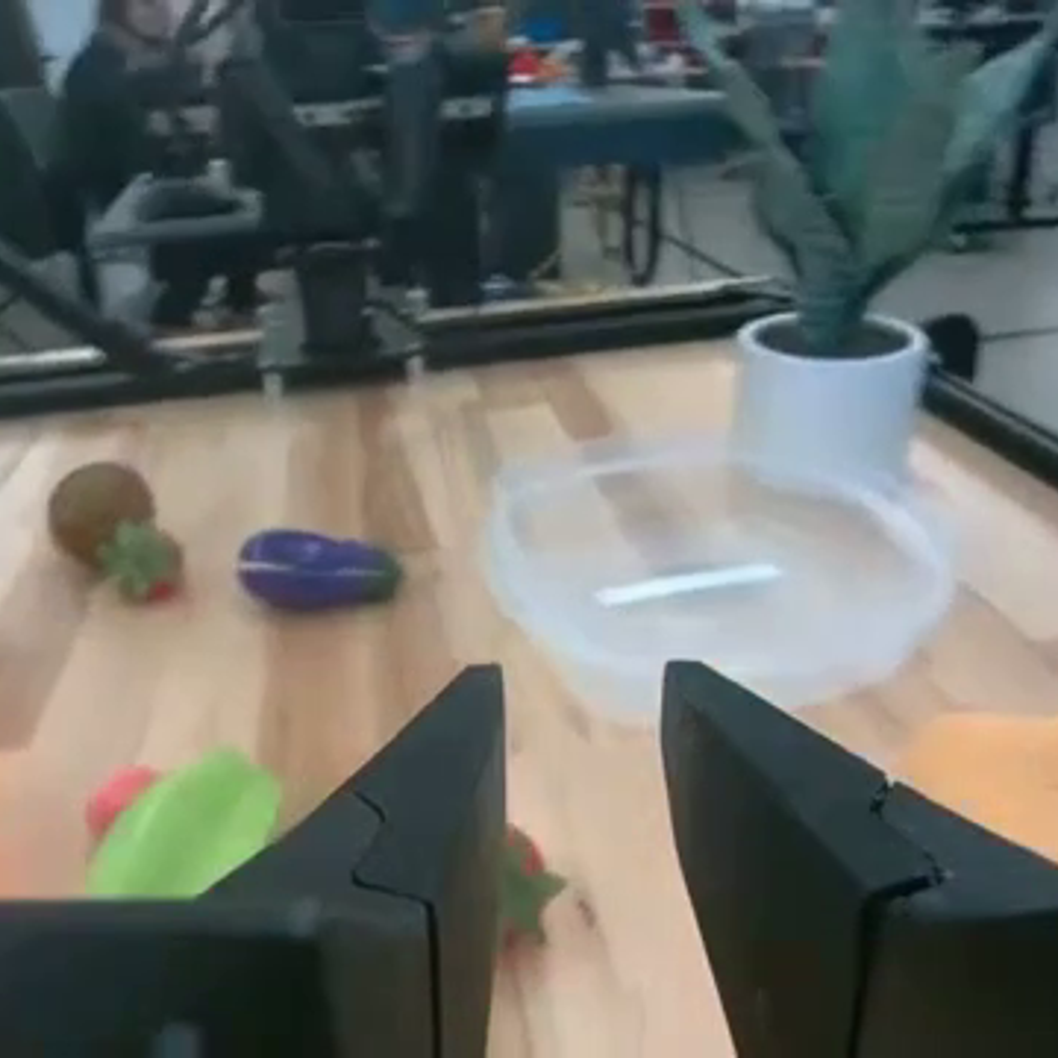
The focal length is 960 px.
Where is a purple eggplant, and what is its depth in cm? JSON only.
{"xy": [304, 571], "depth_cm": 42.6}
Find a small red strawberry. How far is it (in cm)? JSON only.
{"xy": [533, 886], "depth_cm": 26.1}
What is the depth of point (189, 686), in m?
0.39
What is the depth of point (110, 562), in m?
0.45
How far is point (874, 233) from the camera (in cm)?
44.7
